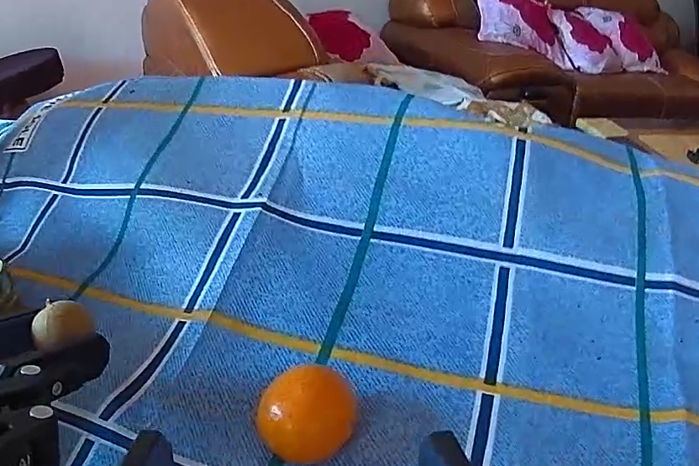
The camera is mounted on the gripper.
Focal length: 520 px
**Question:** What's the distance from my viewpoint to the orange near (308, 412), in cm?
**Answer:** About 18.6 centimeters.

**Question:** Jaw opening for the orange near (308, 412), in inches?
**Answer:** About 1.5 inches.

